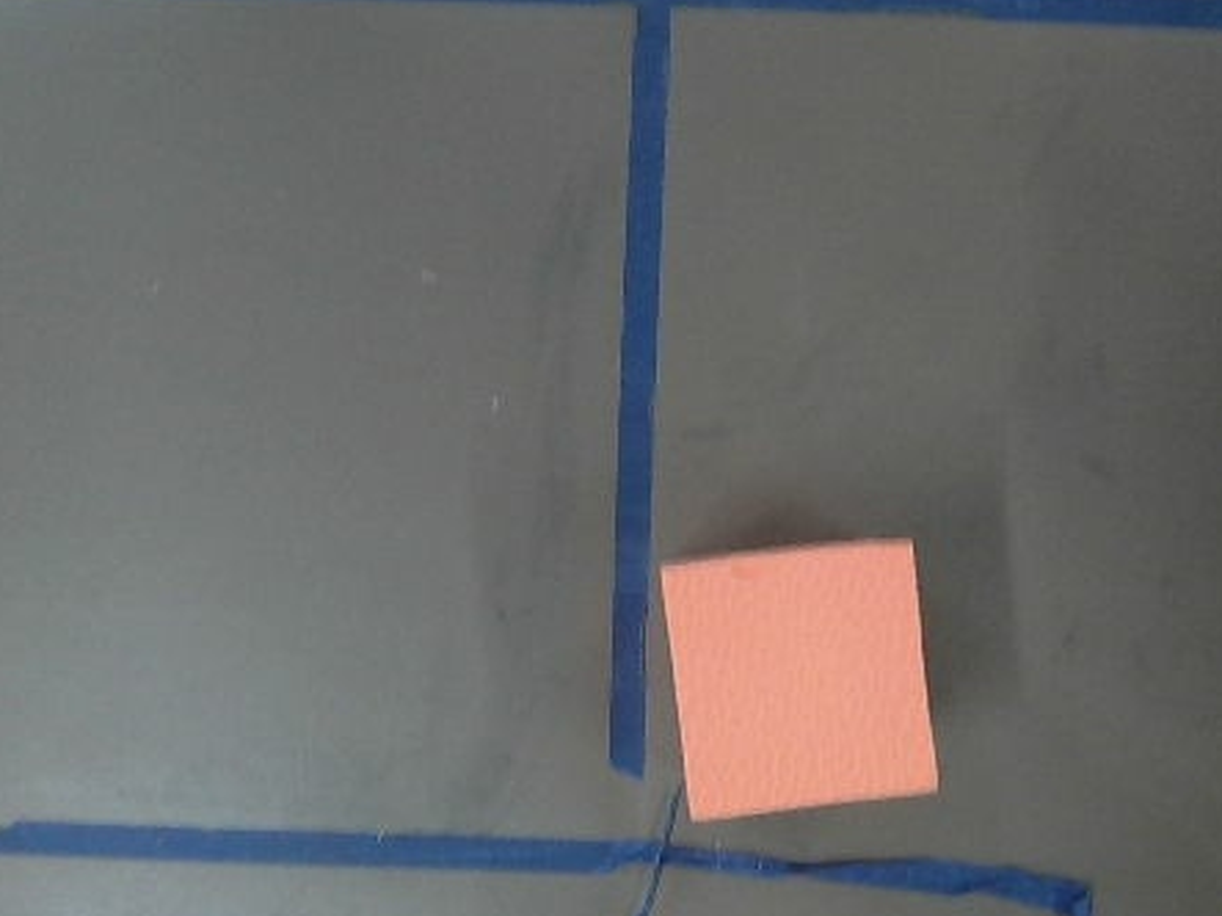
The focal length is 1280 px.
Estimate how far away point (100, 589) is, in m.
0.35
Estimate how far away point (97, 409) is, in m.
0.35
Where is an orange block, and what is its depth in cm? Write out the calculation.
Pixel: (793, 641)
Opposite edges: (785, 551), (816, 803)
Size in pixels = √((816 - 785)² + (803 - 551)²) = 254 px
Real size ≈ 5.9 cm
Distance = focal length × real size / size in pixels = 1280 × 5.9 / 254 = 29.7 cm
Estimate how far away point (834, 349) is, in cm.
35.1
